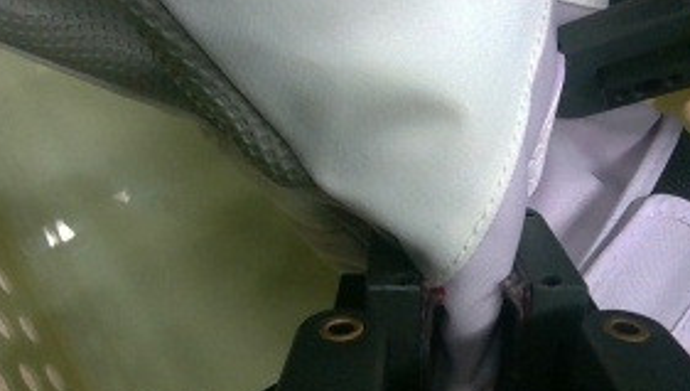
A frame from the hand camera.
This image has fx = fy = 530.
Find the distance between point 317,30 and the camera.
A. 68 mm
B. 104 mm
A
What is the depth value of point 96,237?
A. 101 mm
B. 177 mm
B
Point 241,379 — depth?
A. 257 mm
B. 112 mm
C. 74 mm
D. 170 mm
D
Which has more distance from the camera: point 433,94 or point 11,124?
A. point 433,94
B. point 11,124
B
How much is the distance from point 96,237 to point 433,94?
A. 96 mm
B. 66 mm
C. 141 mm
D. 205 mm
C
the camera and point 634,134 less than 290 mm apart?
A. Yes
B. No
A
